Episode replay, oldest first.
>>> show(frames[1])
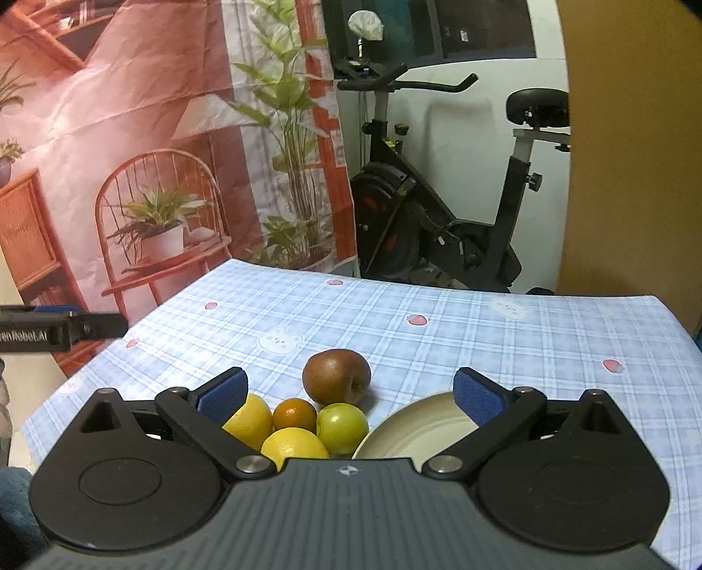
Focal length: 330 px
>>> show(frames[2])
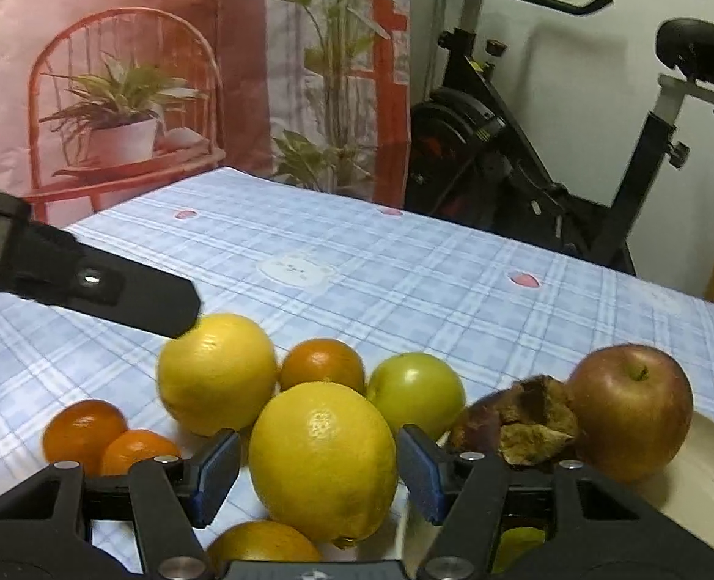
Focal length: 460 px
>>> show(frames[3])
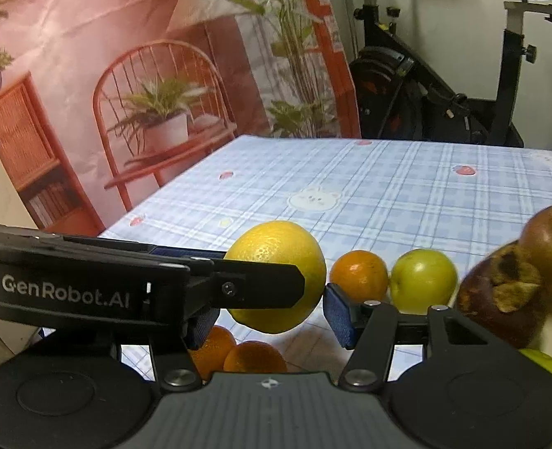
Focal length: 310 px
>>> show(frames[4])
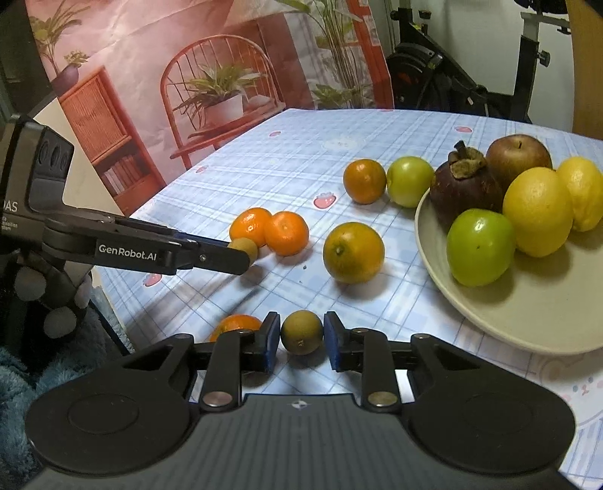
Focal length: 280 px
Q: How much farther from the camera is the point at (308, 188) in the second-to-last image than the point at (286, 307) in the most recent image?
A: 17.0 centimeters
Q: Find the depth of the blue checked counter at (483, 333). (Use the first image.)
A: 37.9 centimeters
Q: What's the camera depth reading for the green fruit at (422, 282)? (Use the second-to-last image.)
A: 16.5 centimeters
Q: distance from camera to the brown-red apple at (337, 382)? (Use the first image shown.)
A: 28.4 centimeters
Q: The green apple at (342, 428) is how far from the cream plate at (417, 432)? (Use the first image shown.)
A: 6.7 centimeters
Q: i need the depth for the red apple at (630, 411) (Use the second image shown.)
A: 15.0 centimeters
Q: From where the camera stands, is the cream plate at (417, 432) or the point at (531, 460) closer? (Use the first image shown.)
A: the point at (531, 460)
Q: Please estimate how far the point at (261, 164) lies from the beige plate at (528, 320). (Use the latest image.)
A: 39.7 centimeters
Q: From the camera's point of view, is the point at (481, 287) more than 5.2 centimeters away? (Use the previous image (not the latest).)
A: yep
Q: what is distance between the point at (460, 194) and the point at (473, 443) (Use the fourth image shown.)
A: 16.8 centimeters
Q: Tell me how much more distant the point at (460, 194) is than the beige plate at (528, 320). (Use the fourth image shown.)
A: 4.0 centimeters
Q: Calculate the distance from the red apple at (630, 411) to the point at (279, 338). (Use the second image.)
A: 20.1 centimeters
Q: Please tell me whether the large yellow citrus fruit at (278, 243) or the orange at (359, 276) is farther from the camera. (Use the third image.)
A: the orange
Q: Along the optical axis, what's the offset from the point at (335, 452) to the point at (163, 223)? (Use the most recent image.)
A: 34.3 centimeters
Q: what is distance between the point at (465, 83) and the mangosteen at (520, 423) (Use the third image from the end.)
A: 113.7 centimeters
